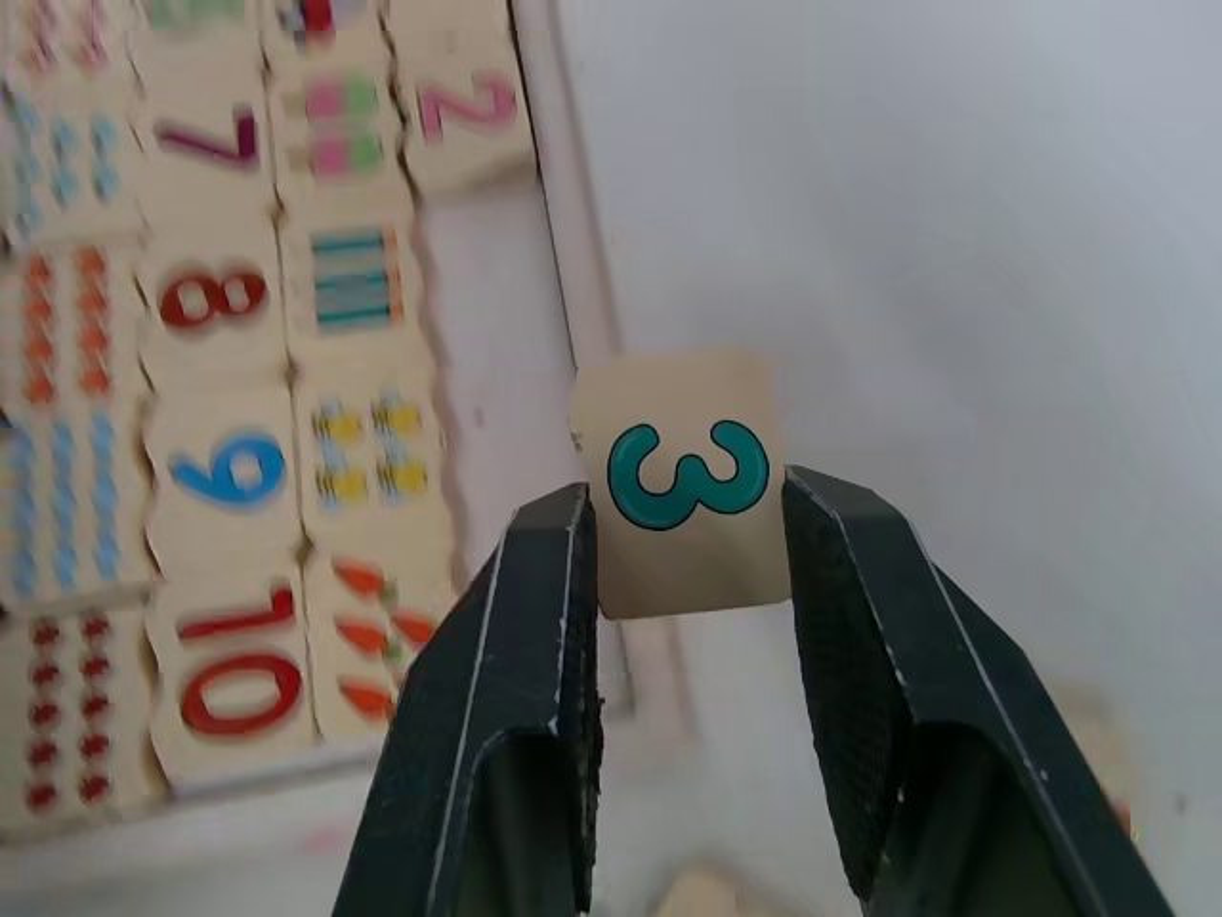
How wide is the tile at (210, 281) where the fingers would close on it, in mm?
Around 26 mm.
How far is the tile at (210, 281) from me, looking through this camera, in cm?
Around 15.1 cm.
